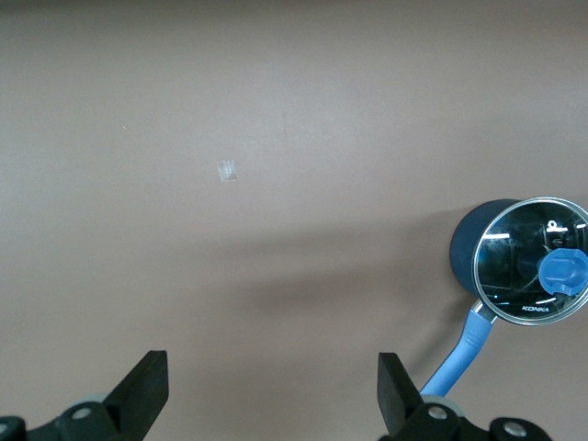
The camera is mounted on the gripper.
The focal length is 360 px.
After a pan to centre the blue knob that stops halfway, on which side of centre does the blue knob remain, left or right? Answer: right
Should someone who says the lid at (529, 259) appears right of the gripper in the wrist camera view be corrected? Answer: no
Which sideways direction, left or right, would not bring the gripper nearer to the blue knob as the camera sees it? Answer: left
